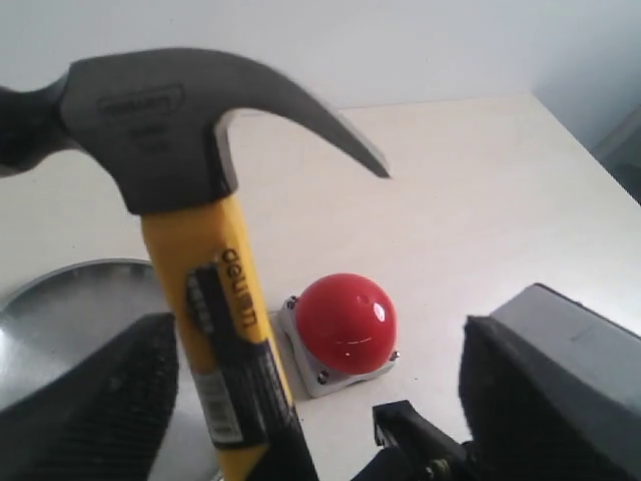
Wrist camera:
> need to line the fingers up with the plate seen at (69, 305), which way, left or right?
Easy: left.
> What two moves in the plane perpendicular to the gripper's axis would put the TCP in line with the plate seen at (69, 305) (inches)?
Move 7.8 inches to the left and 5.1 inches down.
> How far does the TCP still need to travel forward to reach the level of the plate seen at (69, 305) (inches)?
Roughly 9.5 inches.
